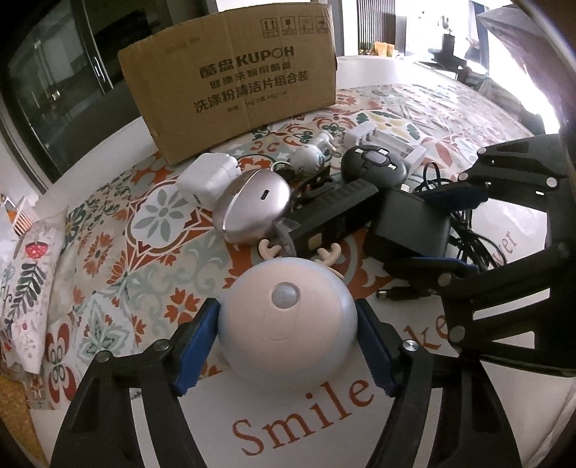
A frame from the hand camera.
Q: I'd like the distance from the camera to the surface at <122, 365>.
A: 5.8 cm.
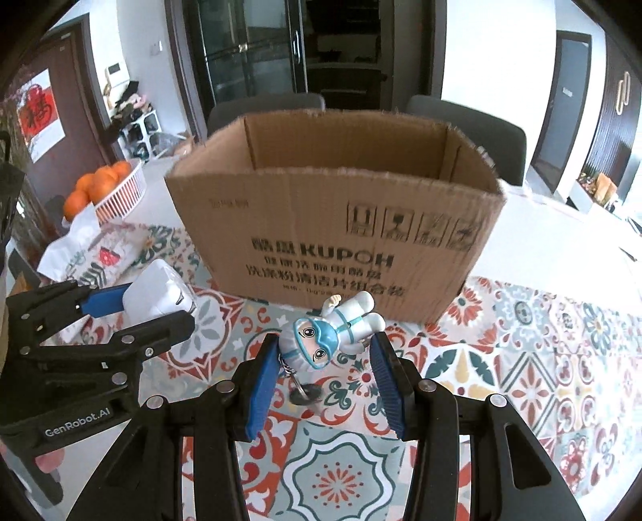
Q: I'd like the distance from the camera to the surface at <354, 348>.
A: 11.7 cm.
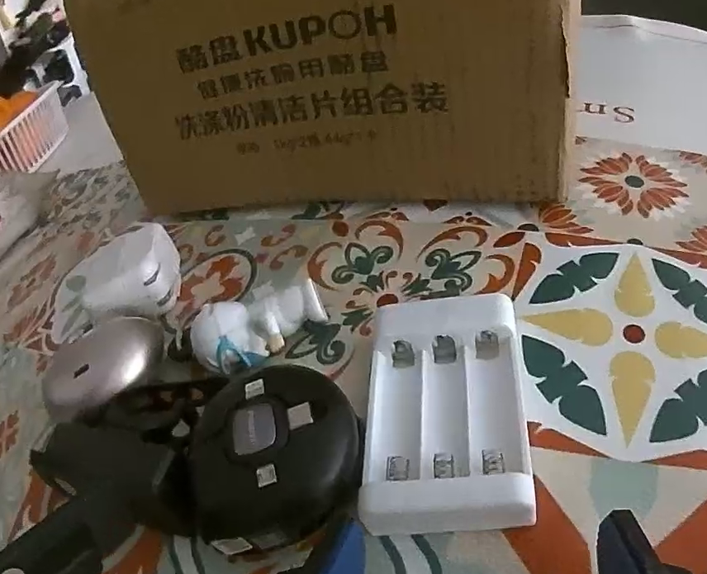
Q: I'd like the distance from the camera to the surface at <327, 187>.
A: 24.1 cm.
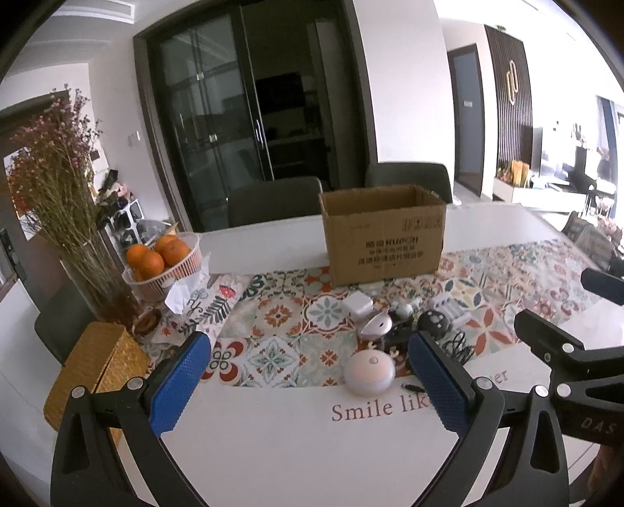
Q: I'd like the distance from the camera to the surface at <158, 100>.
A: 121.4 cm.
